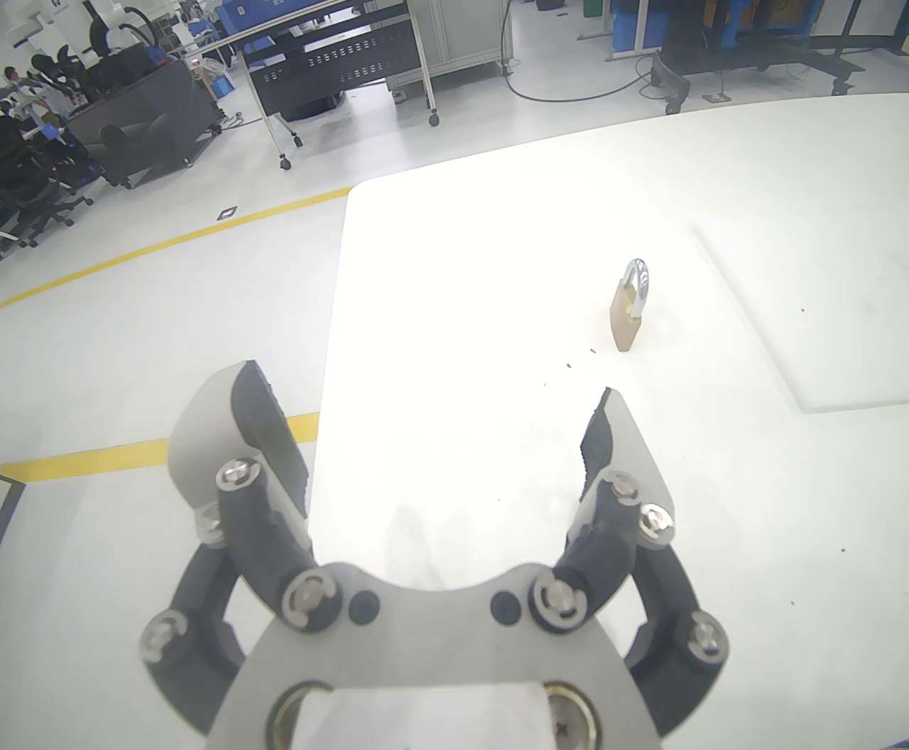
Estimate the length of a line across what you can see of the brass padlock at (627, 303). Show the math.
Real size ≈ 6.7 cm
Opposite edges: (617, 348), (639, 258)
Size in the image = √((639 − 617)² + (348 − 258)²) = 93 px
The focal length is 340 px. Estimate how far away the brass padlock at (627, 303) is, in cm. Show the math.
Depth = focal length × real size ÷ size in the image = 340 × 6.7 ÷ 93 = 24.5 cm
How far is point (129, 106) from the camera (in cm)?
246.6
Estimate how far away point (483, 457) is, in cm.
24.0
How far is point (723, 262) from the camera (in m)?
0.283
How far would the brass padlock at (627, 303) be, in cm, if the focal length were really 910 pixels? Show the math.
Depth = focal length × real size ÷ size in the image = 910 × 6.7 ÷ 93 = 65.6 cm
